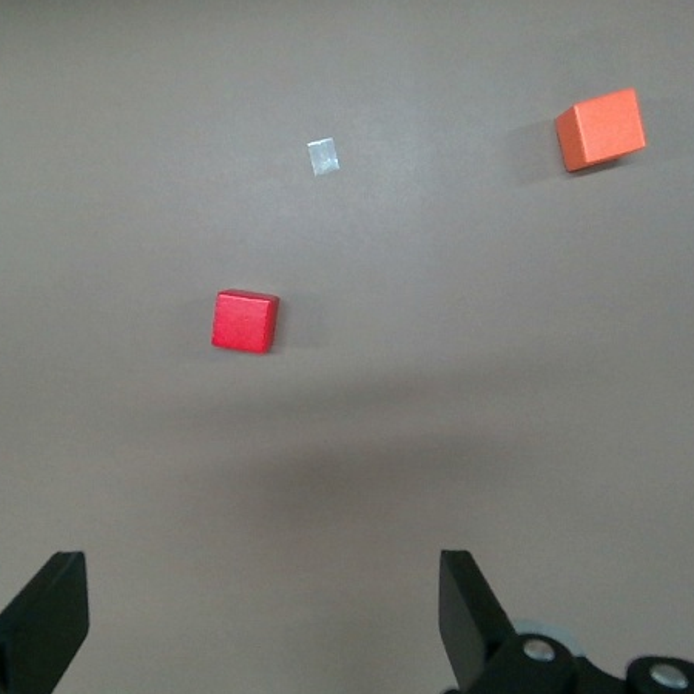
Operator: Quick check: the red block at (244,323) wider than 4 cm?
(A) No
(B) Yes
Robot: B
